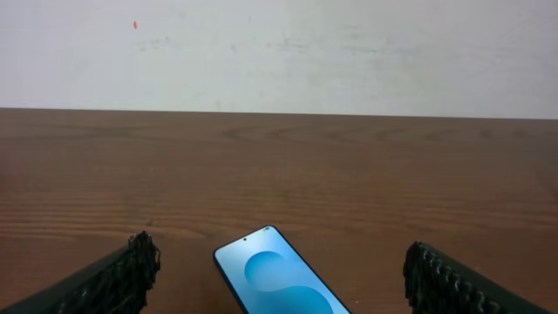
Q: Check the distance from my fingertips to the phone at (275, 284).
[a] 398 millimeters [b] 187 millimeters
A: [b] 187 millimeters
